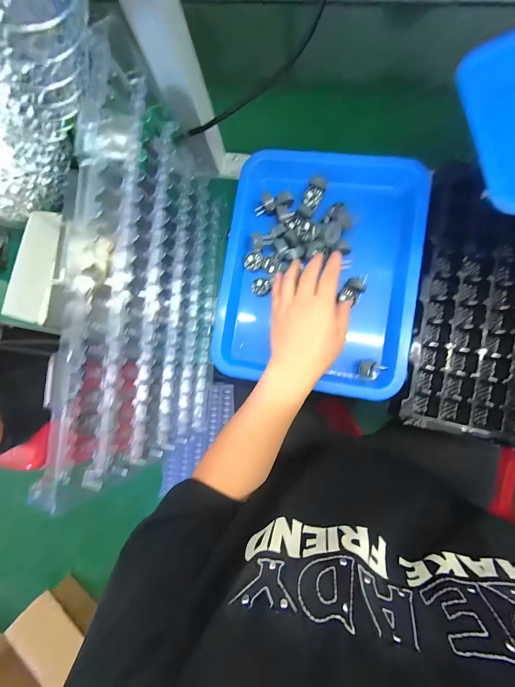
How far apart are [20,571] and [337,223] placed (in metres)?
1.93

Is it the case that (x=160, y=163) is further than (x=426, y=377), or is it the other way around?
(x=426, y=377)

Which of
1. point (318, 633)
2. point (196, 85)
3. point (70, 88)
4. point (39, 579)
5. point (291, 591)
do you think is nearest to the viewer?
point (318, 633)

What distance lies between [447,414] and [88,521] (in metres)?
1.85

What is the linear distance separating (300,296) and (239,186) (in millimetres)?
206

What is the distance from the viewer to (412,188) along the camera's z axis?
0.37 metres

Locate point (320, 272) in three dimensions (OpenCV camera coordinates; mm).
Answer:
(78, -89, 339)

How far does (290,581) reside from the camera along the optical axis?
212 millimetres

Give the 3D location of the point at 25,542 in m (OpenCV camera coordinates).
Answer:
(-1.093, 0.940, 1.281)

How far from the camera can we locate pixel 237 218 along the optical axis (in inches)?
15.86

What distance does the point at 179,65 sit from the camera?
0.961 ft

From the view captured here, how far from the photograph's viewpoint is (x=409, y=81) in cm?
94.2

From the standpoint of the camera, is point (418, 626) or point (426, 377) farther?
point (426, 377)

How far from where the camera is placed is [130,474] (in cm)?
162.6

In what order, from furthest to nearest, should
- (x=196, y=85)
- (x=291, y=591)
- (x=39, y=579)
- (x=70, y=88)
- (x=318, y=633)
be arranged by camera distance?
(x=39, y=579), (x=196, y=85), (x=70, y=88), (x=291, y=591), (x=318, y=633)

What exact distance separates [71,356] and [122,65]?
11.39 inches

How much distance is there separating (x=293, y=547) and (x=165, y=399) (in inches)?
7.81

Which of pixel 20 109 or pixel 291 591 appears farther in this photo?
pixel 20 109

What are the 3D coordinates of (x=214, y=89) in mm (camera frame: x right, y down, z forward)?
(-150, -893, 957)

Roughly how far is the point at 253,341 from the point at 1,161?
0.40 metres

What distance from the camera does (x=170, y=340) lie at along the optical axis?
0.32 m

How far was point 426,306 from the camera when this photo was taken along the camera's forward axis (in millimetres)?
357

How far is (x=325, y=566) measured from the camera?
22.1 cm
